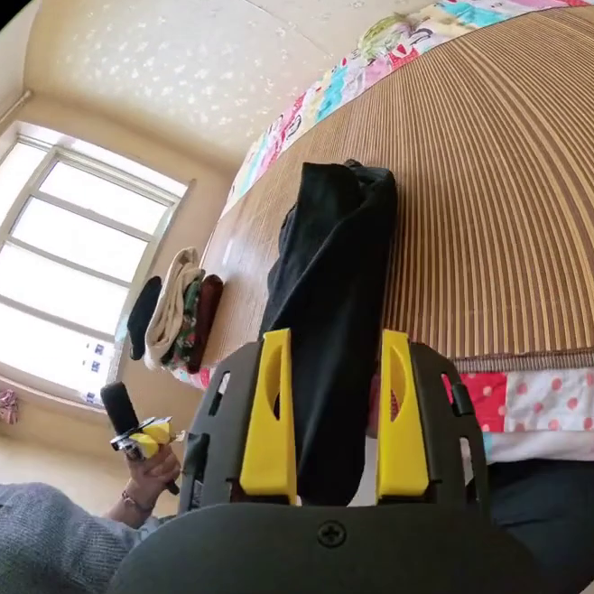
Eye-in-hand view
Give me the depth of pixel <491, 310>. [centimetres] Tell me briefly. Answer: 17.3 cm from the camera.
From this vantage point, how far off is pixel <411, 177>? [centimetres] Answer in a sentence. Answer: It's roughly 32.1 cm from the lens.
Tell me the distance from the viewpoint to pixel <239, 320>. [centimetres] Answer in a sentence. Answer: It's about 63.8 cm away.
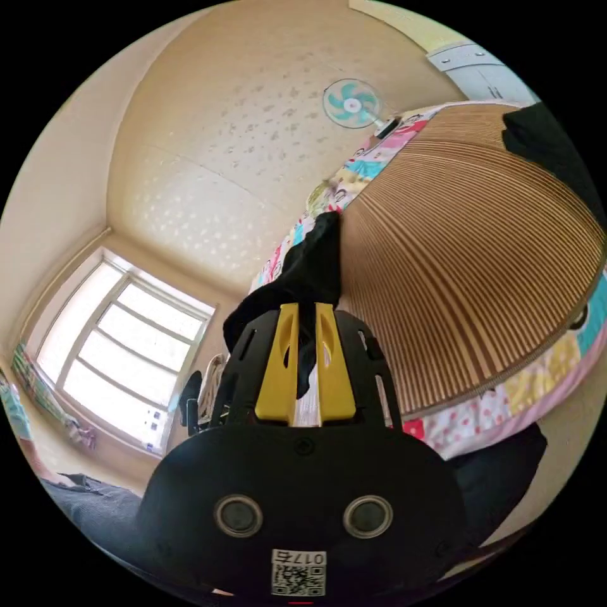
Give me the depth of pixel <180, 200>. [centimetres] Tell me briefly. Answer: 128.8 cm from the camera.
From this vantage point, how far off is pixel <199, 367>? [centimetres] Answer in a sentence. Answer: It's roughly 161.7 cm from the lens.
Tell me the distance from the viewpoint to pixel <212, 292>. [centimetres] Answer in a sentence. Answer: It's about 209.4 cm away.
